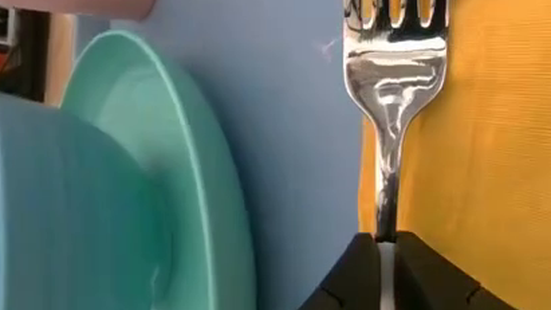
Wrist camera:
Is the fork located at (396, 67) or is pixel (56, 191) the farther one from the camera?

Pixel (56, 191).

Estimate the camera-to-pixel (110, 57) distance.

0.268 m.

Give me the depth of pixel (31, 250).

0.171 m.

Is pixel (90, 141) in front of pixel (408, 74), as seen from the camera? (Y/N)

N.

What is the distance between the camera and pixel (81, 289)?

0.186 m.

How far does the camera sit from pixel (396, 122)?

0.110 m.

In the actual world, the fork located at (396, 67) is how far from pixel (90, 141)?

0.161 m.

